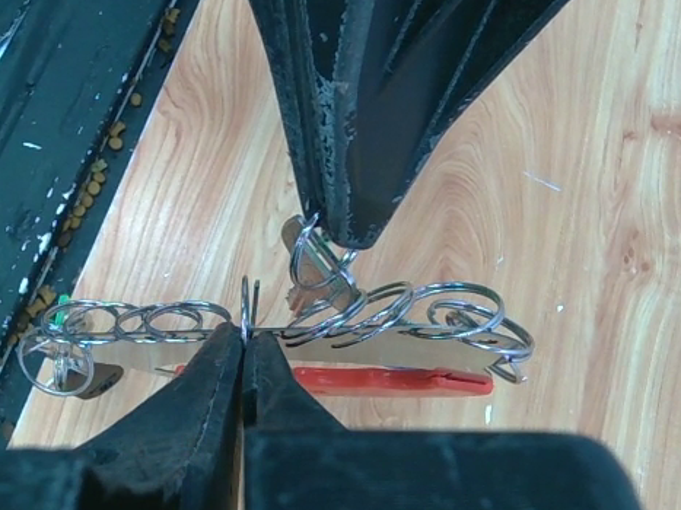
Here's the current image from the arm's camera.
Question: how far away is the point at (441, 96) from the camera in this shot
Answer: 119 mm

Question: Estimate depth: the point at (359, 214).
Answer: 120 mm

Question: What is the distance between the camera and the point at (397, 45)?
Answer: 101 mm

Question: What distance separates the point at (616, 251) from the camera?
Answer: 360 mm

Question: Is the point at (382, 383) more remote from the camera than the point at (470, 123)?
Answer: no

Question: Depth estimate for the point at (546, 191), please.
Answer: 360 mm

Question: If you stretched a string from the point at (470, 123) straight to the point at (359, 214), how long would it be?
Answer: 258 mm

